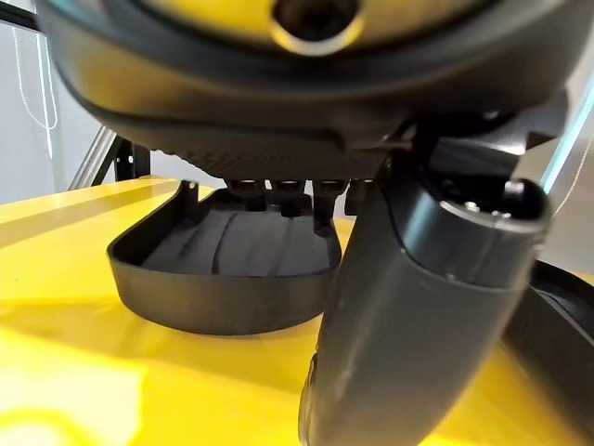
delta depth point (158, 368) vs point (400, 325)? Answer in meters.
0.066 m
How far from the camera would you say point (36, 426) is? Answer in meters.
0.100 m
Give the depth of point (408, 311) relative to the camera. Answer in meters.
0.060 m
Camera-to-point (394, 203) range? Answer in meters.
0.061 m
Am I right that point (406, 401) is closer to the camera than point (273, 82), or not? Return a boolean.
false
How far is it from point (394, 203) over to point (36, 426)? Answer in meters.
0.145 m
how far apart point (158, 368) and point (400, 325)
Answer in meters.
0.118 m
